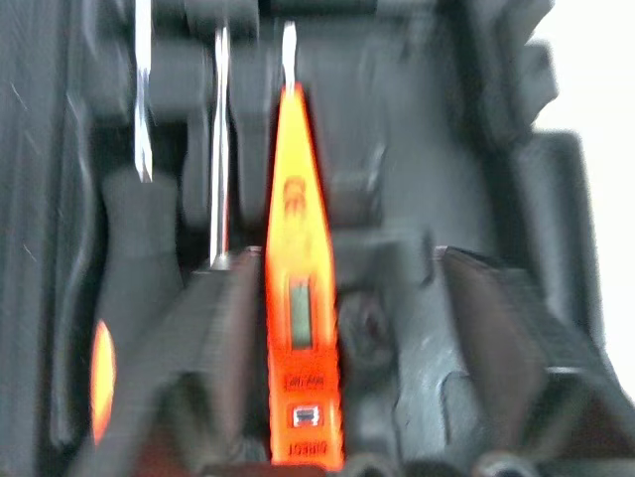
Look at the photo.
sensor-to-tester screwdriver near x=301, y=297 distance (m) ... 0.099
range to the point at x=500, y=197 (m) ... 0.115
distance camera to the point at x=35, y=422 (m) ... 0.090
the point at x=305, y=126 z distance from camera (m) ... 0.109
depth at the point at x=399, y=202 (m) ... 0.117
